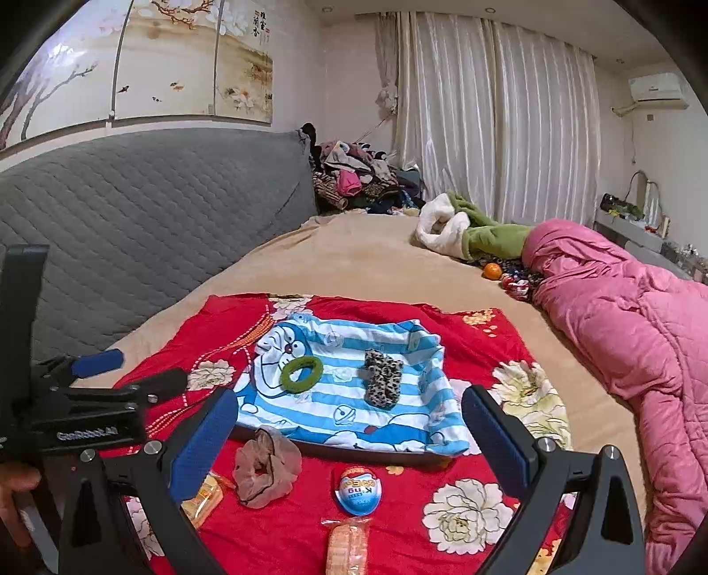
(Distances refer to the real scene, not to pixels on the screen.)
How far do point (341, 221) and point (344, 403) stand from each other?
1.235 meters

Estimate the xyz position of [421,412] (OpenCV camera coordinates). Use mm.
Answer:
(108, 158, 388)

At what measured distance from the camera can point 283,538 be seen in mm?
218

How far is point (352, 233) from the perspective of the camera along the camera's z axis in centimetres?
125.3

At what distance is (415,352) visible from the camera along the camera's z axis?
47.3 centimetres

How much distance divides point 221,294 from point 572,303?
0.971 metres

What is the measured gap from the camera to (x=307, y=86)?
1787 mm

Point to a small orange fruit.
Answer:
[491,270]

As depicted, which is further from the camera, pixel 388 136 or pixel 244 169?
pixel 388 136

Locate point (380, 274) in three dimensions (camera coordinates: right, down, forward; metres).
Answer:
(0.092, -0.111, 0.848)

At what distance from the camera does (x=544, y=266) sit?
64.3cm

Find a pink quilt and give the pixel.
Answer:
(619, 319)

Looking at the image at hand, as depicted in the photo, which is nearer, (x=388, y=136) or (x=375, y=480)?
(x=375, y=480)

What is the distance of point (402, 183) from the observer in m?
2.082

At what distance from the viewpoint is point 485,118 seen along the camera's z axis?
1.809 meters

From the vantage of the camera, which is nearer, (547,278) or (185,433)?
(185,433)

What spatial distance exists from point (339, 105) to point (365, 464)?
2909 millimetres

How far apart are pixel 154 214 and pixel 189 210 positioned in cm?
15.6

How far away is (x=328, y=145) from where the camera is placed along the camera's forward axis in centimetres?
189.3
